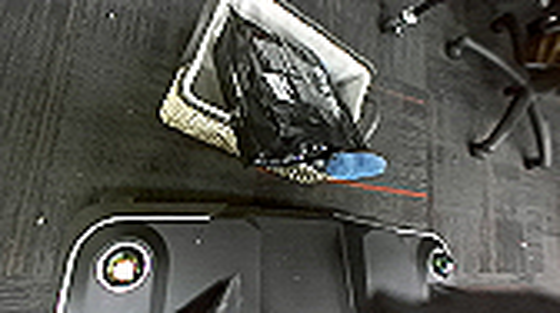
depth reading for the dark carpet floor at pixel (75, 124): 568 millimeters
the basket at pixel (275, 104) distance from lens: 447 millimeters
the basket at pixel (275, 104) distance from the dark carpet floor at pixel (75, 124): 402 millimeters
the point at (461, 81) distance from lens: 1179 millimeters
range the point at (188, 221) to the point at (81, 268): 123 millimeters
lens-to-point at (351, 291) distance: 513 millimeters
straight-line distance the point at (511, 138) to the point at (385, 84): 760 millimeters
